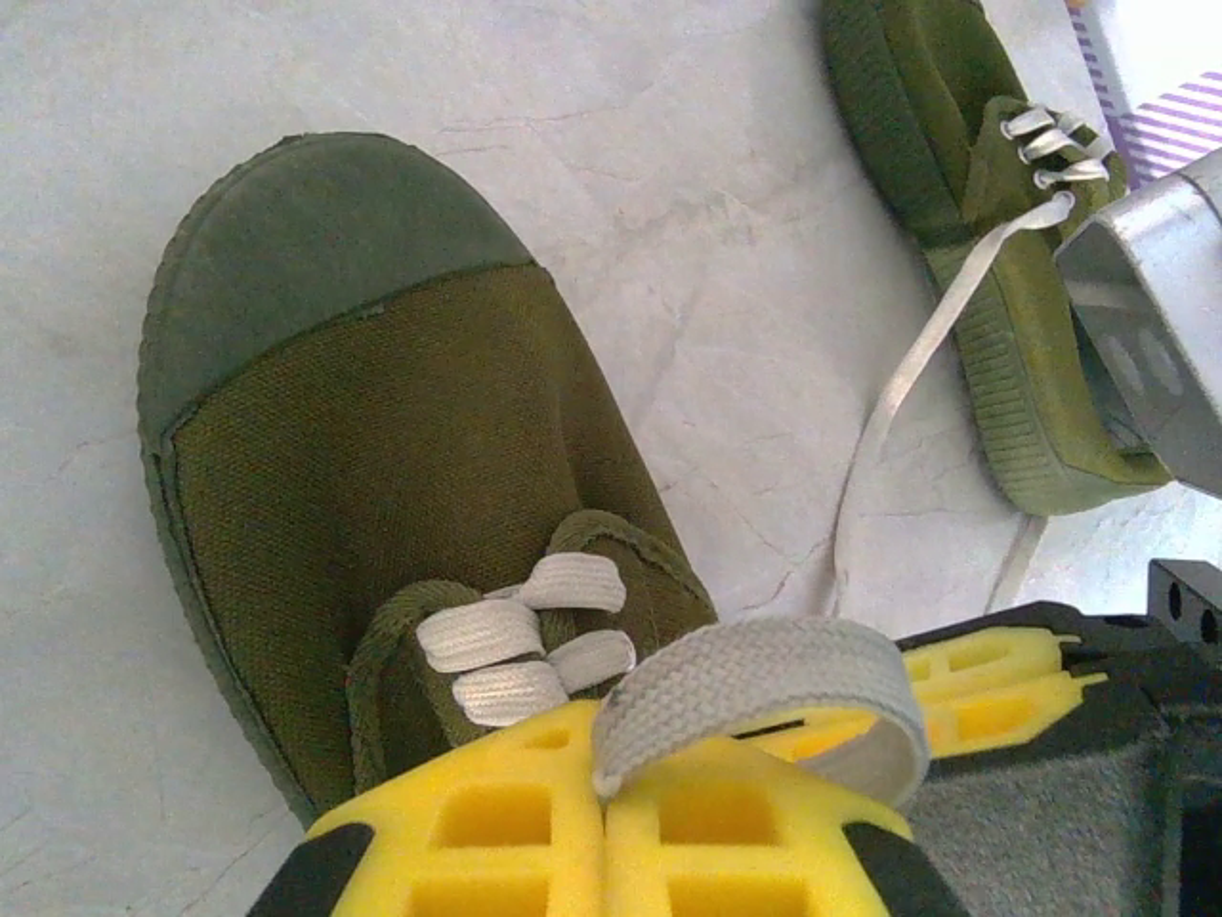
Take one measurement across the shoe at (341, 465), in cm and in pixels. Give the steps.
Physical span ≈ 9.2 cm
Opposite edges: (165, 549), (586, 349)
Span in the image = √((586 − 165)² + (549 − 349)²) = 466 px
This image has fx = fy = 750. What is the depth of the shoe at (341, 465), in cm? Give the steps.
Depth = focal length × physical span ÷ span in the image = 750 × 9.2 ÷ 466 = 14.8 cm
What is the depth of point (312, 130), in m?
0.184
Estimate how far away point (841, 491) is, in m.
0.271
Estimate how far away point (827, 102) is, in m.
0.317
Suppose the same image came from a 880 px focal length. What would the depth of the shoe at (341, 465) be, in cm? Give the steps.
Depth = focal length × physical span ÷ span in the image = 880 × 9.2 ÷ 466 = 17.4 cm
